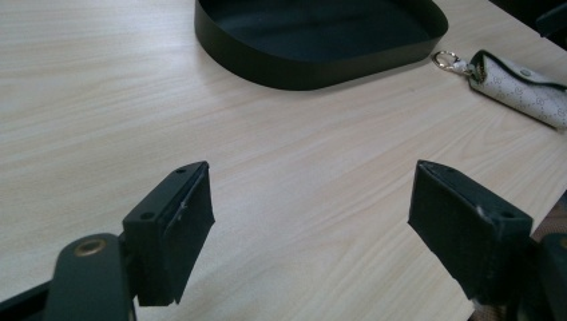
I need to know if the pouch at pixel (522, 87) is closer than 8 in to the camera. Format: JSON -> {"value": false}
How far does the camera sit from pixel (518, 135)? (Unit: inches) Format: JSON -> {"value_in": 11.3}
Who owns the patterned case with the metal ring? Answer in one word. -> Unknown
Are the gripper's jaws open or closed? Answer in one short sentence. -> The gripper's jaws are open.
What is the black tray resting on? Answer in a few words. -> A light wooden table
Compute the depth of pixel (149, 78) in camera coordinates. (Unit: inches) Format: JSON -> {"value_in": 8.1}
